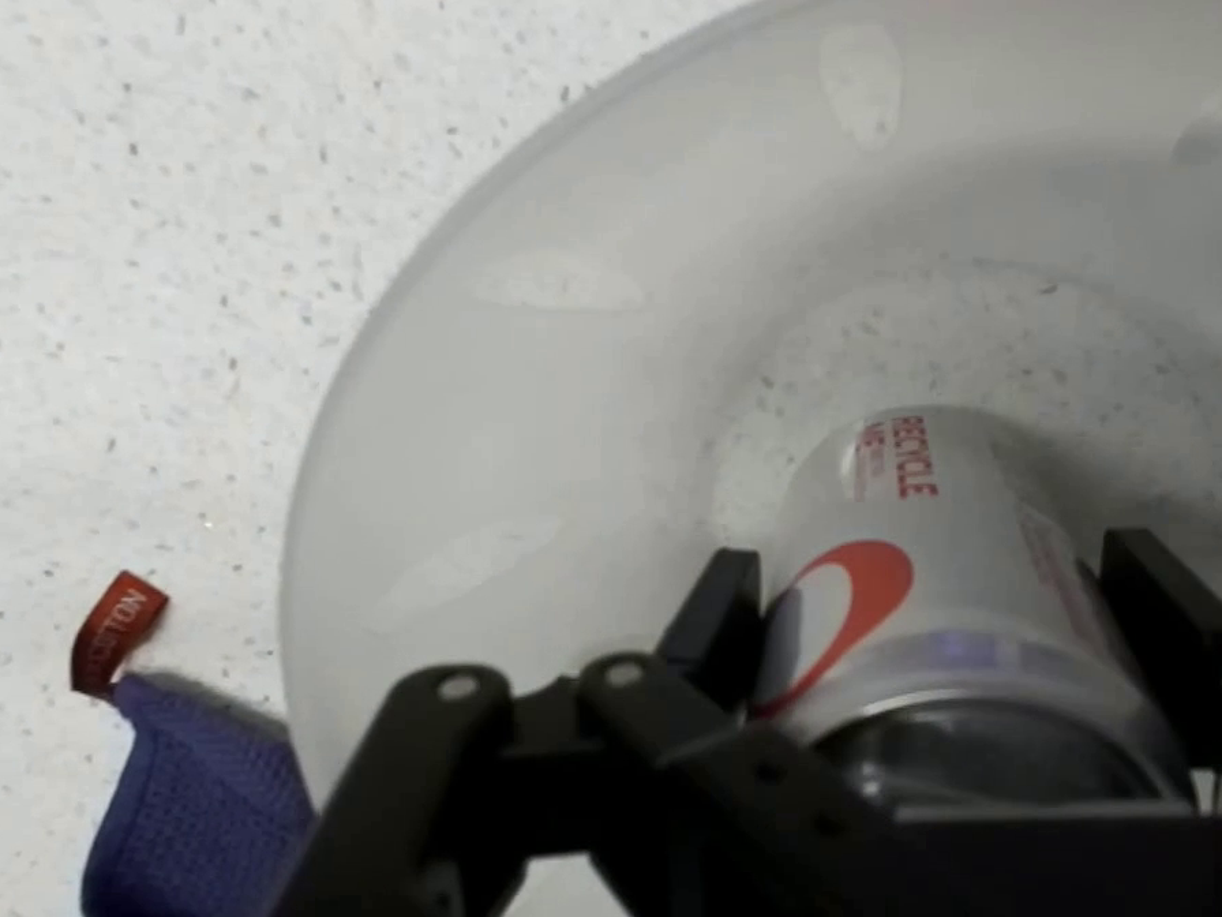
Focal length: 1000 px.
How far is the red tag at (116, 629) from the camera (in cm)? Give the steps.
Physical size: about 3.3 cm
Endpoints: (75, 690), (149, 582)
Apparent size = sqrt((149 - 75)^2 + (690 - 582)^2) = 131 px
Distance = focal length * physical size / apparent size = 1000 * 3.3 / 131 = 25.2 cm
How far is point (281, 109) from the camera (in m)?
0.196
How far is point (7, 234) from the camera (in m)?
0.212
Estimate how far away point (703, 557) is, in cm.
22.0
